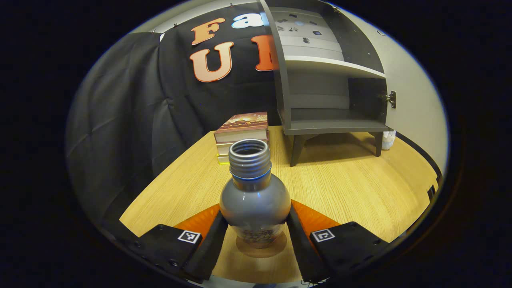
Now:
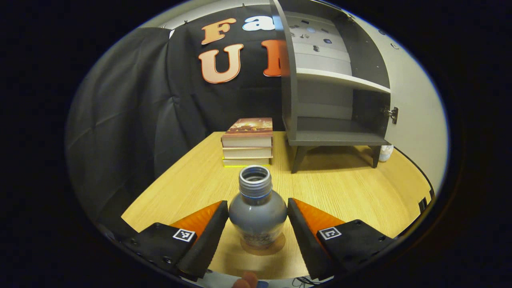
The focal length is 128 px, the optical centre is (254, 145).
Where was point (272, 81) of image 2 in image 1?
[264, 76]
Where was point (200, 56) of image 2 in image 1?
[191, 56]
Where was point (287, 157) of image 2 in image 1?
[285, 150]
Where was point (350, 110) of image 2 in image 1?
[346, 99]
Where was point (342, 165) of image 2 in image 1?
[343, 155]
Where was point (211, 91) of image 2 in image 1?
[205, 91]
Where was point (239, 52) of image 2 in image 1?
[229, 49]
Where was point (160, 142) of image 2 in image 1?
[157, 144]
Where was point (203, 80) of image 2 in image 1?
[196, 80]
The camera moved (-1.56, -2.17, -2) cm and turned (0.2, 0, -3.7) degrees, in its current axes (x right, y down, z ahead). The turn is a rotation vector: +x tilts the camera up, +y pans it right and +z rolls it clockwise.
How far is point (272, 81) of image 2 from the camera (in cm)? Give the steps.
Match in image 1: (264, 76)
Lens distortion: too large to triangulate
Depth by eye ~ 68.0 cm
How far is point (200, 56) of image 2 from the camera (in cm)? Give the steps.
Match in image 1: (191, 56)
Lens distortion: too large to triangulate
Depth by eye ~ 65.8 cm
